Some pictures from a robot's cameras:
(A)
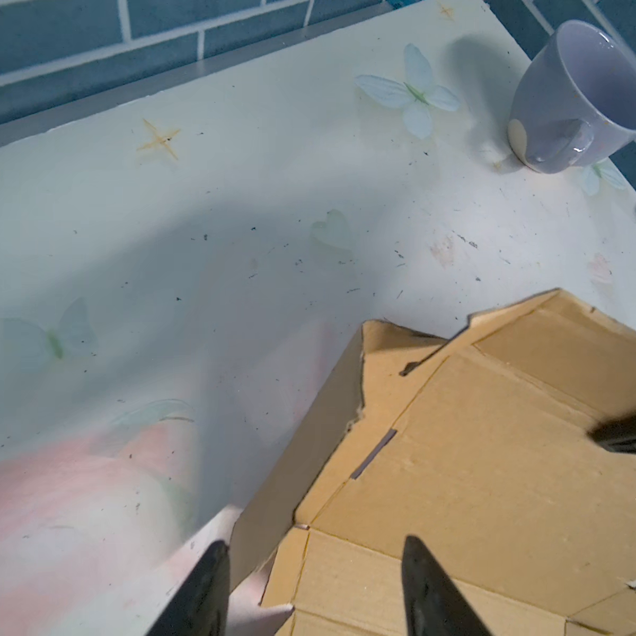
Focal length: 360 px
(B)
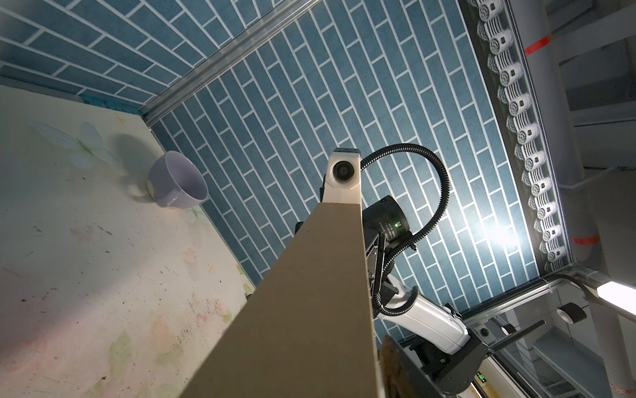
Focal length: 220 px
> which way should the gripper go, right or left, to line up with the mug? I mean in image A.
right
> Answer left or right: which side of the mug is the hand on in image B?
right
